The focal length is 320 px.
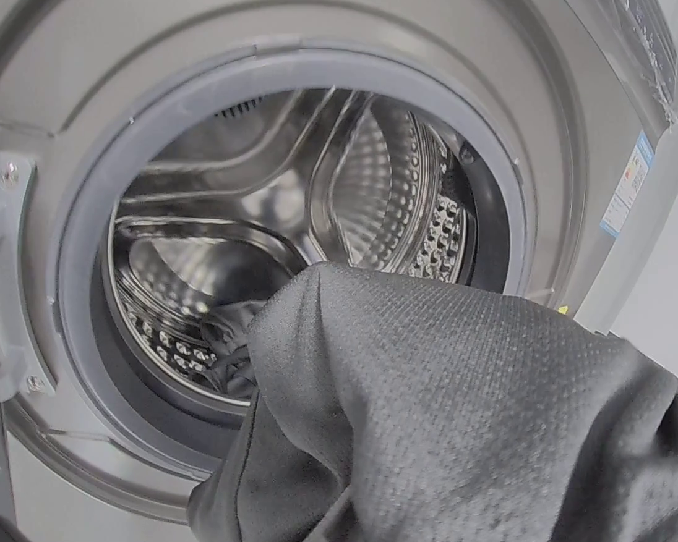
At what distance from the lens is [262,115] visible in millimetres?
388

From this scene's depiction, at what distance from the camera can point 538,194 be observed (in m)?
0.208

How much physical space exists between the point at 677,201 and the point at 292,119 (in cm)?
262.1

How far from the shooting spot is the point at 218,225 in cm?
44.1

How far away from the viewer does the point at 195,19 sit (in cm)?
11.1

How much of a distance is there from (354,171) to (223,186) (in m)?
0.182

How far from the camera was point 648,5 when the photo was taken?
13.4 cm

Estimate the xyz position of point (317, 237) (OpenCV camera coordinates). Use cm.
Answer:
(-3.2, -5.0, 48.2)

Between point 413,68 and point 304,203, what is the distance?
31.9cm

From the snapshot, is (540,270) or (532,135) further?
(540,270)

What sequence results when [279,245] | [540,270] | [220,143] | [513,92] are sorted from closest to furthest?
[513,92], [540,270], [220,143], [279,245]

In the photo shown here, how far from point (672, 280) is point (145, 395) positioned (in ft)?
8.789

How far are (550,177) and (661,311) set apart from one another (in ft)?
7.980

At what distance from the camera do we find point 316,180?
1.425 ft

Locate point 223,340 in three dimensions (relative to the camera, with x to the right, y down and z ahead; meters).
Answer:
(-0.151, 0.088, 0.416)

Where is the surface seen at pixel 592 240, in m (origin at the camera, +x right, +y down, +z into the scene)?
(0.243, -0.030, 0.248)

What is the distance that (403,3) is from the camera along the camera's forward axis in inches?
4.95

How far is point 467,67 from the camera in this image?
149 mm

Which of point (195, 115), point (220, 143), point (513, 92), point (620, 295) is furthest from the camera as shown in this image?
point (620, 295)

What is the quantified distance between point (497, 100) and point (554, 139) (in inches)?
2.45

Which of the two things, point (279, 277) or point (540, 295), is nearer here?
point (540, 295)

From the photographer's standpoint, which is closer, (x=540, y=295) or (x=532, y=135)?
(x=532, y=135)

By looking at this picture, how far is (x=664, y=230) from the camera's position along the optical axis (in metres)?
1.497
